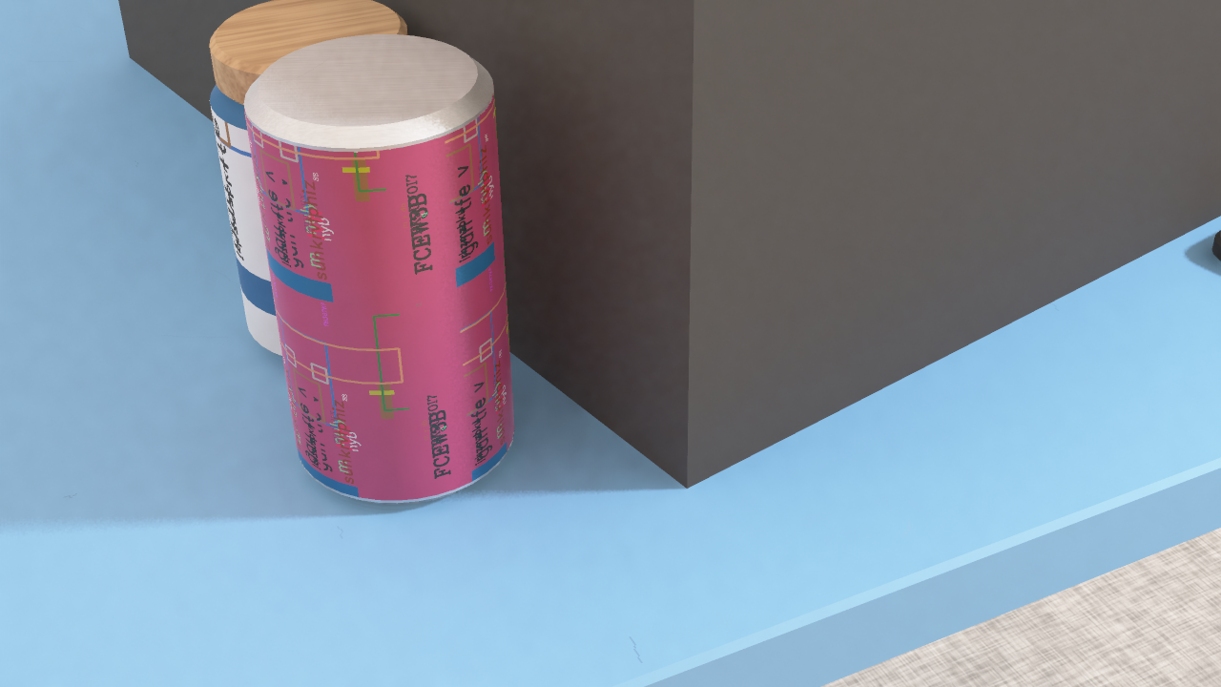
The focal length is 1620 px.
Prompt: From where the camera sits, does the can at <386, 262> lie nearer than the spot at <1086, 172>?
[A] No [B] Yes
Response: [B] Yes

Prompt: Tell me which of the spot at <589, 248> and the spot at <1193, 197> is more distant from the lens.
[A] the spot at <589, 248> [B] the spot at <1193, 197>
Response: [B] the spot at <1193, 197>

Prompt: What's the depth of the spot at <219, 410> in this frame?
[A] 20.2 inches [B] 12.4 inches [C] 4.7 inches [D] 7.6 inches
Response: [A] 20.2 inches

